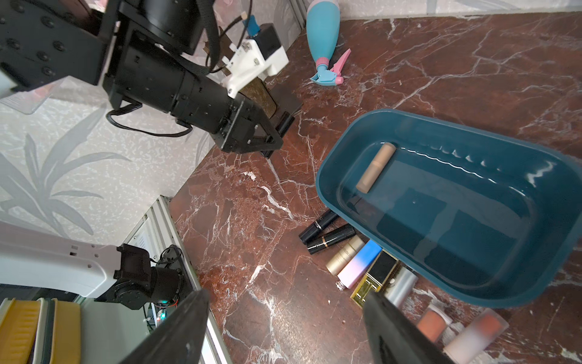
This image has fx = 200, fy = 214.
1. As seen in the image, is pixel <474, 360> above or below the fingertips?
Below.
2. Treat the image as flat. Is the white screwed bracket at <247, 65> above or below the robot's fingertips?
Above.
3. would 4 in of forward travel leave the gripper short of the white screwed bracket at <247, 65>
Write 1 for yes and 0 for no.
1
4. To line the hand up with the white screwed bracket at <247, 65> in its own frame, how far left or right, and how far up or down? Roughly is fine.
5 cm to the left, 10 cm up.
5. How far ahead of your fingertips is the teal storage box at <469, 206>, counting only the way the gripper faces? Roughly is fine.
16 cm.
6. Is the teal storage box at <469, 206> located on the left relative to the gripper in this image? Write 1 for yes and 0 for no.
0
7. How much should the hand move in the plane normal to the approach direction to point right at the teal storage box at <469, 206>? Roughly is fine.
24 cm to the right, 5 cm down.
